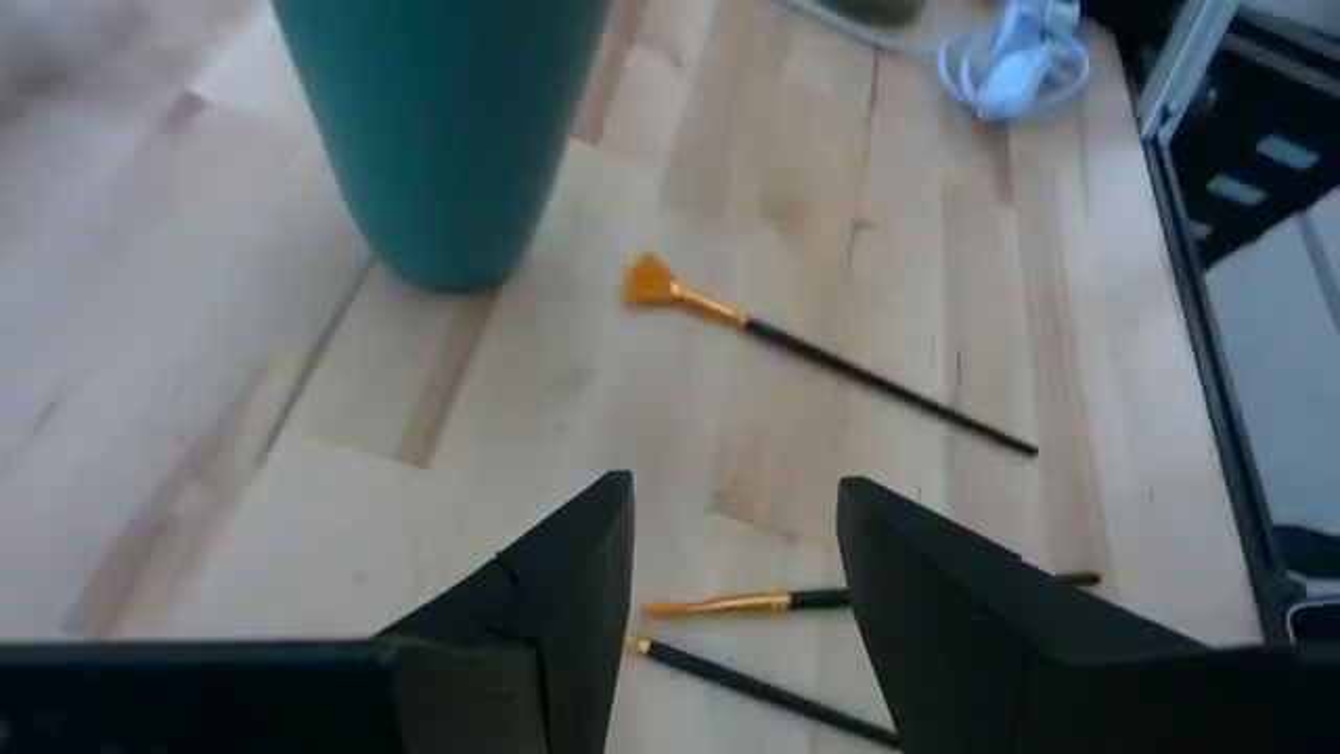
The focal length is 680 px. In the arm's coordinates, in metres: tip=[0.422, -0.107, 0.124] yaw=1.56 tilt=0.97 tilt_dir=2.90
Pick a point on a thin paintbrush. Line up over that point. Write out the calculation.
Thin paintbrush: at (643, 646)
Spot straight below the gripper: (592, 644)
Error right in the picture ≈ 0.015 m
Error up in the picture ≈ 0.000 m
Picture right, in the arm's axes = (cos(yaw), sin(yaw)) = (cos(1.56), sin(1.56)) = (0.011, 1.000)
Picture up, in the arm's axes = (-sin(yaw), cos(yaw)) = (-1.000, 0.011)
Move = error right · picture right + error up · picture up = 0.015 · (0.011, 1.000) + 0.000 · (-1.000, 0.011) = (0.000, 0.015) m
New position = tip + move = (0.422, -0.107) + (0.000, 0.015) = (0.422, -0.092) m
Length of the move = √(0.000² + 0.015²) = 0.015 m
Lined up before moving (within 0.02 m)? 0.015 < 0.02, so yes
